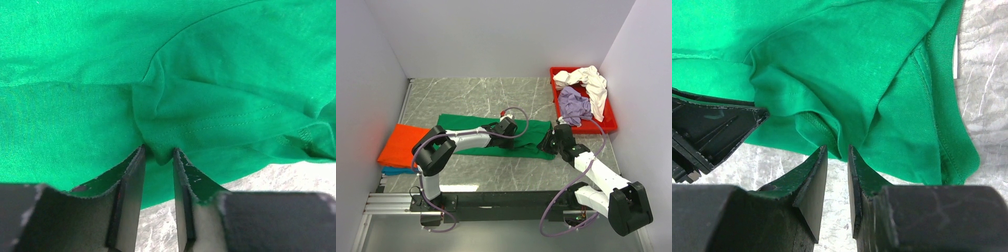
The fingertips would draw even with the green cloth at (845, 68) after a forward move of 2.8 inches.
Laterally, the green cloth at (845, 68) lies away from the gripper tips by 0.2 inches to the right.
